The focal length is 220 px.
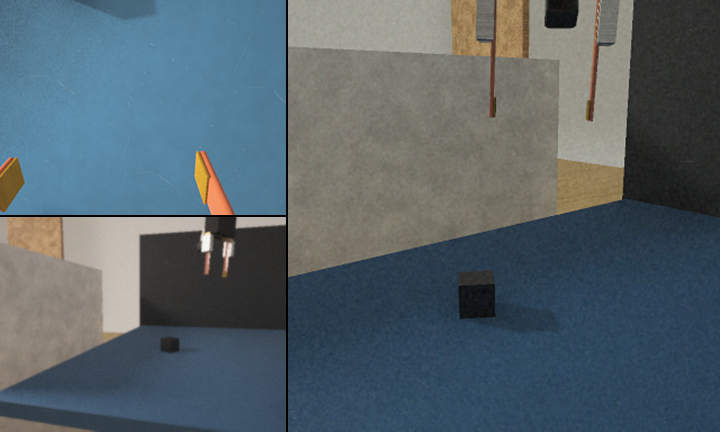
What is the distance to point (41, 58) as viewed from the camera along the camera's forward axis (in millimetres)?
310

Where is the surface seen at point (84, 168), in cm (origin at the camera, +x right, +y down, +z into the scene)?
(-9.7, 10.1, 37.7)

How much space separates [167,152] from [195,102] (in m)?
0.09

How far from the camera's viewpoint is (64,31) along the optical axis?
0.30 meters

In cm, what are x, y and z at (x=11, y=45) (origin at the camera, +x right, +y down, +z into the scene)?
(-17.8, -8.4, 30.5)

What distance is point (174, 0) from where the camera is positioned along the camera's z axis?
277mm

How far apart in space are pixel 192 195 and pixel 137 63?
248mm

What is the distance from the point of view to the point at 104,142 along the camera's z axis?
14.06 inches

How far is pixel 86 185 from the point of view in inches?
15.38

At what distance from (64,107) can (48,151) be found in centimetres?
8.4

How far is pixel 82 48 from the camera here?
0.994ft

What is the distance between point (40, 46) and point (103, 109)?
0.396ft

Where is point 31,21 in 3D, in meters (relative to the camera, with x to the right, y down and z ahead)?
(-0.145, -0.112, 0.292)

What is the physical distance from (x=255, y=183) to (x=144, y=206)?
0.632 feet

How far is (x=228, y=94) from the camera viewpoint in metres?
0.32

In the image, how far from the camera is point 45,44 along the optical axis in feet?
0.99

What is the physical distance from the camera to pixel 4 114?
34.5 centimetres
